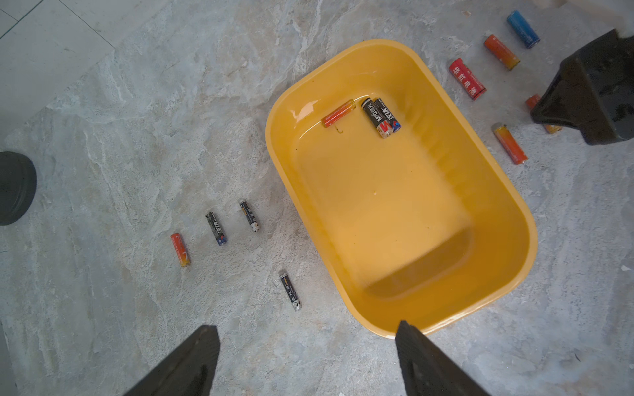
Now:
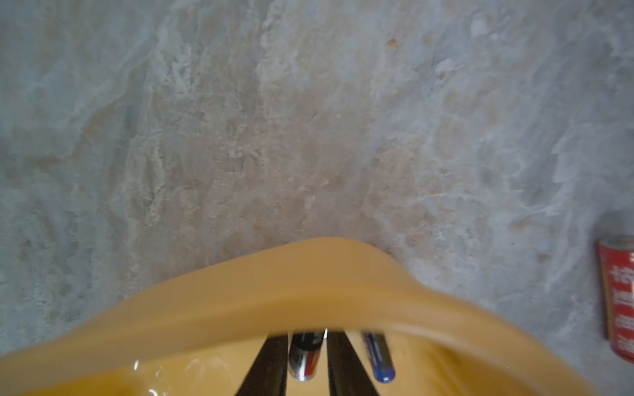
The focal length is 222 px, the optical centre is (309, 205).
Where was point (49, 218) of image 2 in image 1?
[262, 116]
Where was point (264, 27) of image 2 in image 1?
[326, 42]
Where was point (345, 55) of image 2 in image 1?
[349, 41]
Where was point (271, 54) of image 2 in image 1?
[329, 48]
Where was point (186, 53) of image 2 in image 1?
[305, 55]
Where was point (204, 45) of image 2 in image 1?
[310, 51]
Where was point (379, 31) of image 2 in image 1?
[357, 33]
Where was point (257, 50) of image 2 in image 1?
[325, 48]
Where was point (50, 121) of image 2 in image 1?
[265, 85]
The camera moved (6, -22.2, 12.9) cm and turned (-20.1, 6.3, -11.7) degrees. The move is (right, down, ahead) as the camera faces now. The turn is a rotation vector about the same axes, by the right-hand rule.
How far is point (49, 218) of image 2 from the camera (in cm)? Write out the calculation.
Same point in image 1: (262, 116)
Lens distortion: small
Without the rotation = (262, 116) rotated by (20.1, -6.3, 11.7) degrees = (254, -13)
Shift in y = -13 - 218 = -231 px
Pixels from centre = -13 - 205 = -218 px
Depth = (focal length · move down - pixels from centre · move ahead) / shift = (222 · (-22.2) - (-218) · 12.9) / (-231) = (-4928.4 - (-2812.2)) / (-231) = -2116.2 / (-231) = 9.2 cm
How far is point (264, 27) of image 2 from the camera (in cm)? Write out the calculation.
Same point in image 1: (326, 42)
Lens distortion: small, but non-square pixels can throw off triangulation
Depth ≈ 7.9 cm
